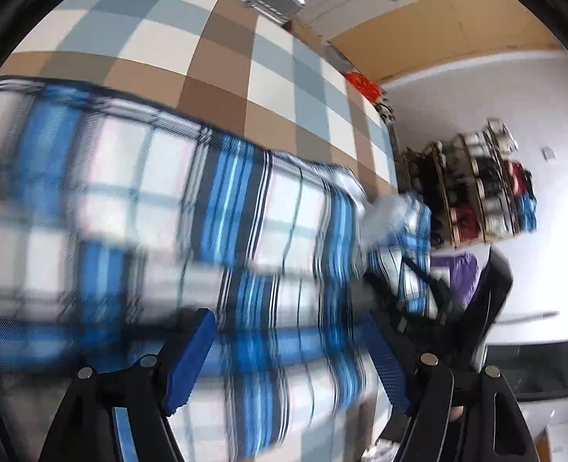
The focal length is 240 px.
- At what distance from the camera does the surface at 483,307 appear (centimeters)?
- Roughly 14.4 cm from the viewpoint.
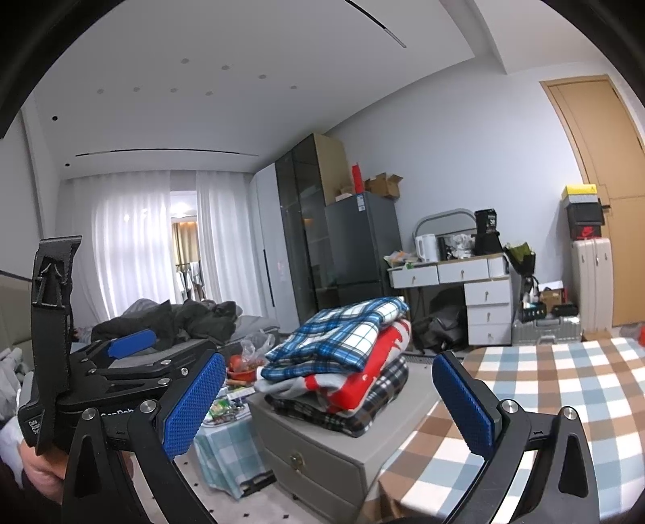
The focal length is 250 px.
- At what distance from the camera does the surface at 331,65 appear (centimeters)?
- Roughly 142.0 cm from the viewpoint.
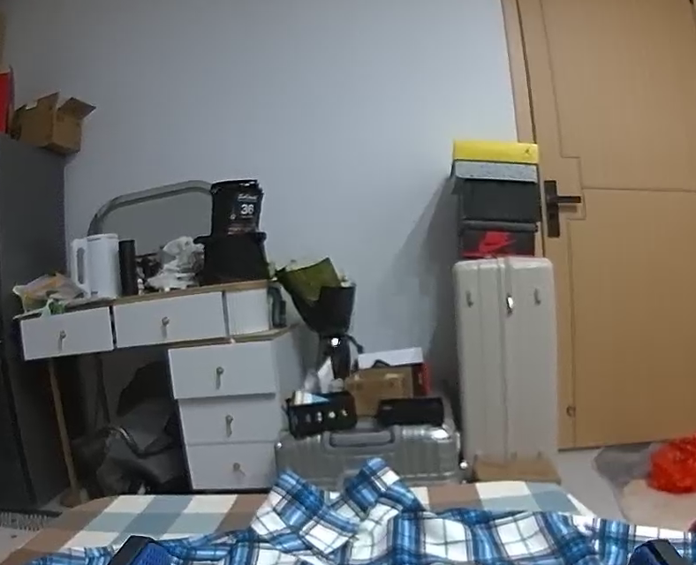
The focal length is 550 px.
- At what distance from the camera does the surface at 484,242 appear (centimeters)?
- Roughly 158.5 cm from the viewpoint.
